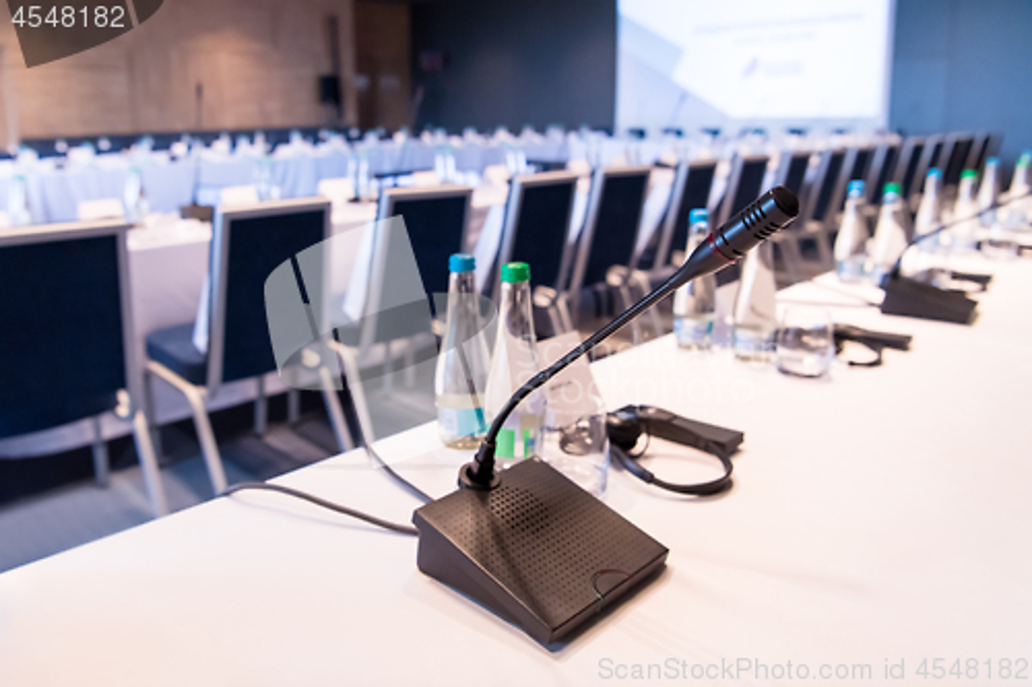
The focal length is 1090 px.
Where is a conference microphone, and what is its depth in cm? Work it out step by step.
Position in the image: (550, 512)
Opposite edges: (488, 607), (781, 186)
Apparent span = √((781 − 488)² + (607 − 186)²) = 513 px
Real span ≈ 42.3 cm
Depth = focal length × real span / apparent span = 1090 × 42.3 / 513 = 89.9 cm
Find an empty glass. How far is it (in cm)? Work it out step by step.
Position in the image: (576, 444)
Opposite edges: (562, 405), (599, 496)
Apparent span = √((599 − 562)² + (496 − 405)²) = 98 px
Real span ≈ 9.6 cm
Depth = focal length × real span / apparent span = 1090 × 9.6 / 98 = 106.8 cm
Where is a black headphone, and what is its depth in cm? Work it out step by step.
Position in the image: (671, 432)
Opposite edges: (607, 428), (729, 461)
Apparent span = √((729 − 607)² + (461 − 428)²) = 126 px
Real span ≈ 13.3 cm
Depth = focal length × real span / apparent span = 1090 × 13.3 / 126 = 115.1 cm
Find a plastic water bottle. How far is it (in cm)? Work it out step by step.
Position in the image: (514, 368)
Opposite edges: (514, 263), (514, 461)
Apparent span = 461 − 263 = 198 px
Real span ≈ 20.3 cm
Depth = focal length × real span / apparent span = 1090 × 20.3 / 198 = 111.8 cm
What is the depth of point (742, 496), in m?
1.059
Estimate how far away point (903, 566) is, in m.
0.940
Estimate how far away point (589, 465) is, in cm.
107.4
